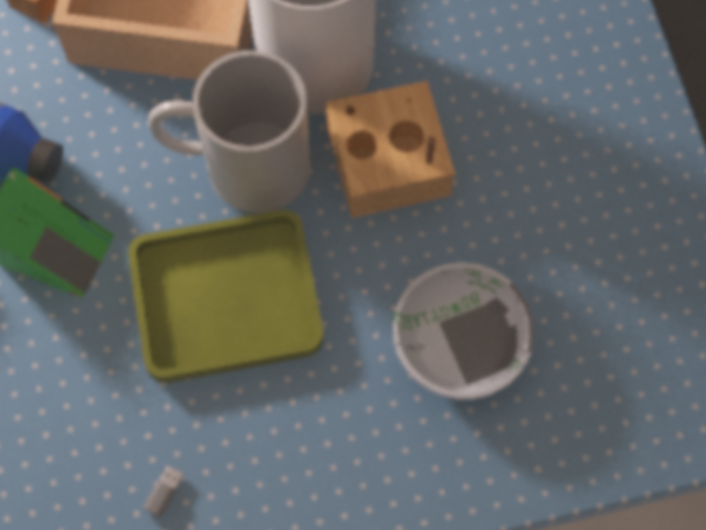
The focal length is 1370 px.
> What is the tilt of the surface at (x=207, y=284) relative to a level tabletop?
0°.
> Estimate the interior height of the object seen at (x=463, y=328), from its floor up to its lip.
0.025 m.
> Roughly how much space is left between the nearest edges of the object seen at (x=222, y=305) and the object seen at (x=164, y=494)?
0.060 m.
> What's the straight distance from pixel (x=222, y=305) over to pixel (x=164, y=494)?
0.141 m.
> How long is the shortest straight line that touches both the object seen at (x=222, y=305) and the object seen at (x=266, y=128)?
0.007 m.
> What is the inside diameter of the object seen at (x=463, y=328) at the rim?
0.090 m.
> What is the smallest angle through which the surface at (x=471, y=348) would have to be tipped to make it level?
0°.
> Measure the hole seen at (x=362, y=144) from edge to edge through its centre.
0.023 m.
